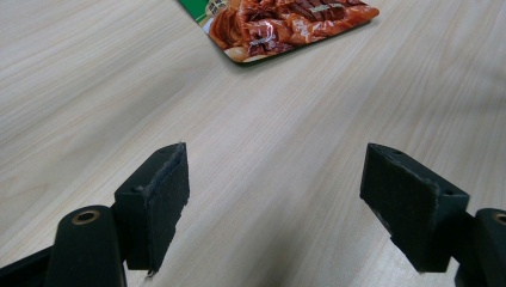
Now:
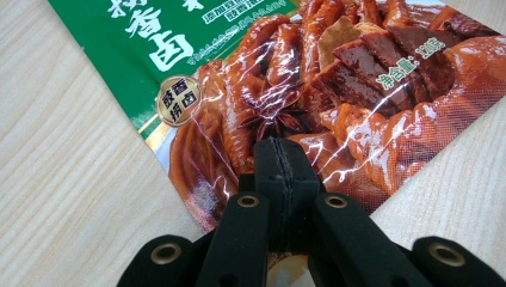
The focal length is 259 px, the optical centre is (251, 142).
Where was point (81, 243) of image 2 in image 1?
[160, 51]
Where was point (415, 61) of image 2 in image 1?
[328, 6]
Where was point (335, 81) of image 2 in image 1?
[291, 6]
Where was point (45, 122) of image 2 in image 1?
[144, 12]
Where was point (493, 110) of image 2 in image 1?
[361, 30]
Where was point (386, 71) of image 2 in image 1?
[314, 7]
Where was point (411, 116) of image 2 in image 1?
[322, 24]
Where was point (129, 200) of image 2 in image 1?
[185, 40]
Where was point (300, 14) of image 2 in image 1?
out of view
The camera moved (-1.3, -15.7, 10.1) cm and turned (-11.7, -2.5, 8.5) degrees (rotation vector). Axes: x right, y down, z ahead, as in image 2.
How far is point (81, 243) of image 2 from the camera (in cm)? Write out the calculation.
Match in image 1: (160, 51)
Lens distortion: small
Without the rotation = (160, 51) rotated by (11.7, 2.5, -8.5) degrees = (147, 4)
Shift in y = 4 - 243 = -239 px
Pixels from centre = 4 - 142 = -138 px
Depth = (focal length * move down - pixels from centre * move ahead) / shift = (259 * (-15.7) - (-138) * 10.1) / (-239) = (-4066.3 - (-1393.8)) / (-239) = -2672.5 / (-239) = 11.2 cm
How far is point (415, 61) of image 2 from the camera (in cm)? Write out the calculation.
Match in image 1: (328, 6)
Lens distortion: small
Without the rotation = (328, 6) rotated by (11.7, 2.5, -8.5) degrees = (324, -87)
Shift in y = -87 - 61 = -148 px
Pixels from centre = -87 - 142 = -229 px
Depth = (focal length * move down - pixels from centre * move ahead) / shift = (259 * (-15.7) - (-229) * 10.1) / (-148) = (-4066.3 - (-2312.9)) / (-148) = -1753.4 / (-148) = 11.8 cm
